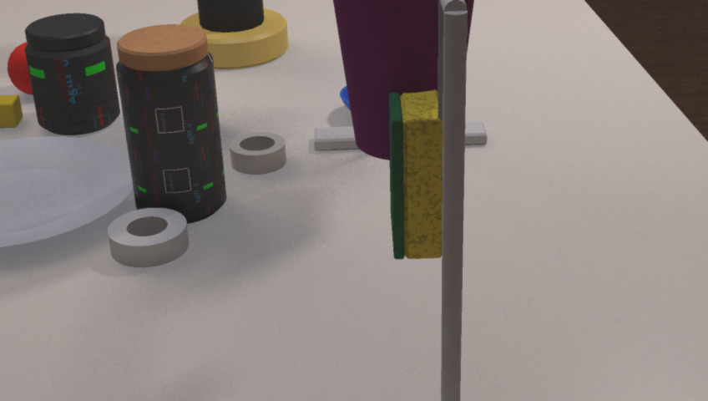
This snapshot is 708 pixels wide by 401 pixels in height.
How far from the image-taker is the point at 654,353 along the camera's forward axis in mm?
703

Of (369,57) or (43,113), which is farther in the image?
(43,113)

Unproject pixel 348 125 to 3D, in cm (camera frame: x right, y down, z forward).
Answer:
(-0.5, -7.3, 104.5)

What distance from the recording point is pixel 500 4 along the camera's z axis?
1.368 m

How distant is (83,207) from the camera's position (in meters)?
0.895

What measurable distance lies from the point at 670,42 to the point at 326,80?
7.994 feet

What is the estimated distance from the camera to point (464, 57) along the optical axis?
47.4 centimetres

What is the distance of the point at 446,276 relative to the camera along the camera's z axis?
526 millimetres

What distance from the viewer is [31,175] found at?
3.153 ft

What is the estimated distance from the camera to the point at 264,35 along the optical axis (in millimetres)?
1189

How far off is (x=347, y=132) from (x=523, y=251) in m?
0.247

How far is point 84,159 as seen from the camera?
3.183 feet

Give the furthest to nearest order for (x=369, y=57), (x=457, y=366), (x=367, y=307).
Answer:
(x=367, y=307) → (x=369, y=57) → (x=457, y=366)

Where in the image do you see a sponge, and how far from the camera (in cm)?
[416,175], 57.5 cm

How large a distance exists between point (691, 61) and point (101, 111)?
8.215 feet

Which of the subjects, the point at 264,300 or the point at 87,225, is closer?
the point at 264,300

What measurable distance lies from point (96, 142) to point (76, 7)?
488 millimetres

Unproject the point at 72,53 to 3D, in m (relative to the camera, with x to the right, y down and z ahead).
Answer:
(-0.264, -0.138, 1.006)
